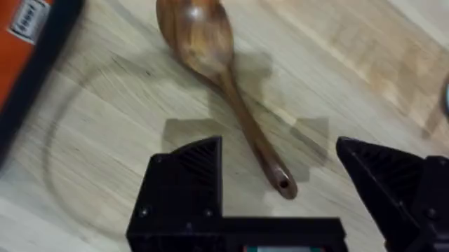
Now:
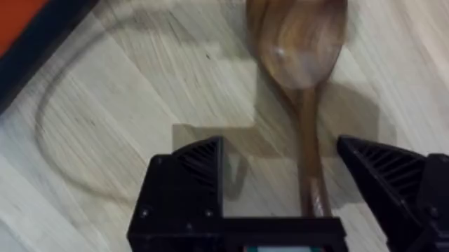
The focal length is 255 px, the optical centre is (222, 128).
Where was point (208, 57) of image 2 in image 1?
[148, 73]
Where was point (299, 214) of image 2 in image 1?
[257, 166]
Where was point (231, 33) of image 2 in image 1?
[159, 52]
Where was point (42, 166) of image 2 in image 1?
[45, 198]
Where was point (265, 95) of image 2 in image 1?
[198, 87]
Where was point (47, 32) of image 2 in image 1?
[24, 90]
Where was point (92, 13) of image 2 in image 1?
[55, 70]
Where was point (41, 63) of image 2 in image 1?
[24, 117]
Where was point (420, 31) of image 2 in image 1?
[284, 12]
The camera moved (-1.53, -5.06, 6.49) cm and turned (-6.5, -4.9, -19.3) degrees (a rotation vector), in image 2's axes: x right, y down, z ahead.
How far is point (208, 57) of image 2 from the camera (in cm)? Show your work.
Match in image 1: (148, 73)
Lens distortion: small
Without the rotation = (148, 73) rotated by (6.5, 4.9, 19.3) degrees = (196, 25)
Parallax in y = 25 - 57 = -32 px
Pixels from centre = 25 - 128 = -103 px
Depth = (focal length × move down - pixels from centre × move ahead) / parallax = (255 × (-5.06) - (-103) × 6.49) / (-32) = (-1290.3 - (-668.47)) / (-32) = -621.83 / (-32) = 19.4 cm
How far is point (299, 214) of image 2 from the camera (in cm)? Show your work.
Match in image 1: (257, 166)
Lens distortion: small
Without the rotation = (257, 166) rotated by (6.5, 4.9, 19.3) degrees = (269, 151)
Parallax in y = 151 - 214 = -63 px
Pixels from centre = 151 - 128 = 23 px
Depth = (focal length × move down - pixels from centre × move ahead) / parallax = (255 × (-5.06) - 23 × 6.49) / (-63) = (-1290.3 - 149.27) / (-63) = -1439.57 / (-63) = 22.9 cm
